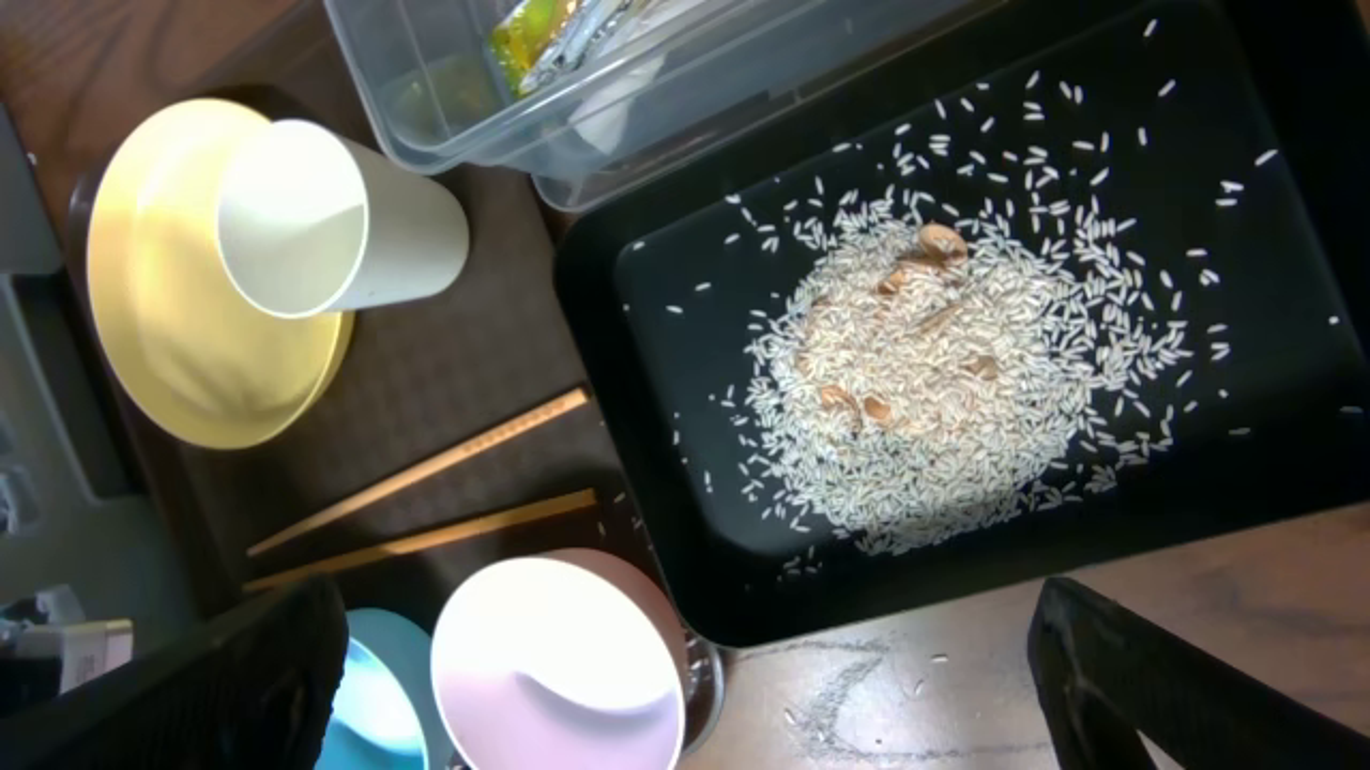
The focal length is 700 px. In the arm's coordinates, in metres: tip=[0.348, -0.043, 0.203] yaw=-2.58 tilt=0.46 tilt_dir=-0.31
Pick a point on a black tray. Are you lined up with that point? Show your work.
Black tray: pixel (1268, 60)
Where the gripper would land: (830, 426)
Gap right in the image ≈ 0.142 m
Gap up in the image ≈ 0.132 m
Image right, in the arm's axes = (cos(yaw), sin(yaw)) = (cos(-2.58), sin(-2.58)) = (-0.846, -0.533)
Image up, in the arm's axes = (-sin(yaw), cos(yaw)) = (0.533, -0.846)
Move = gap right · image right + gap up · image up = 0.142 · (-0.846, -0.533) + 0.132 · (0.533, -0.846) = (-0.050, -0.187) m
Target = tip + move = (0.348, -0.043) + (-0.050, -0.187) = (0.298, -0.230) m
Length of the move = √((-0.050)² + (-0.187)²) = 0.194 m
Lined up (within 0.02 m)? 0.194 ≥ 0.02, so no
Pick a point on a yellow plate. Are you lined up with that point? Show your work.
Yellow plate: pixel (225, 371)
Where the gripper would land: (830, 426)
Gap right in the image ≈ -0.337 m
Gap up in the image ≈ 0.015 m
Image right, in the arm's axes = (cos(yaw), sin(yaw)) = (cos(-2.58), sin(-2.58)) = (-0.846, -0.533)
Image up, in the arm's axes = (-sin(yaw), cos(yaw)) = (0.533, -0.846)
Move = gap right · image right + gap up · image up = -0.337 · (-0.846, -0.533) + 0.015 · (0.533, -0.846) = (0.293, 0.167) m
Target = tip + move = (0.348, -0.043) + (0.293, 0.167) = (0.641, 0.124) m
Length of the move = √(0.293² + 0.167²) = 0.337 m
Lined up (within 0.02 m)? 0.337 ≥ 0.02, so no
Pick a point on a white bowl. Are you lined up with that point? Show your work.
White bowl: pixel (559, 638)
Where the gripper would land: (830, 426)
Gap right in the image ≈ -0.128 m
Gap up in the image ≈ -0.111 m
Image right, in the arm's axes = (cos(yaw), sin(yaw)) = (cos(-2.58), sin(-2.58)) = (-0.846, -0.533)
Image up, in the arm's axes = (-sin(yaw), cos(yaw)) = (0.533, -0.846)
Move = gap right · image right + gap up · image up = -0.128 · (-0.846, -0.533) + (-0.111) · (0.533, -0.846) = (0.049, 0.162) m
Target = tip + move = (0.348, -0.043) + (0.049, 0.162) = (0.397, 0.119) m
Length of the move = √(0.049² + 0.162²) = 0.169 m
Lined up (within 0.02 m)? 0.169 ≥ 0.02, so no
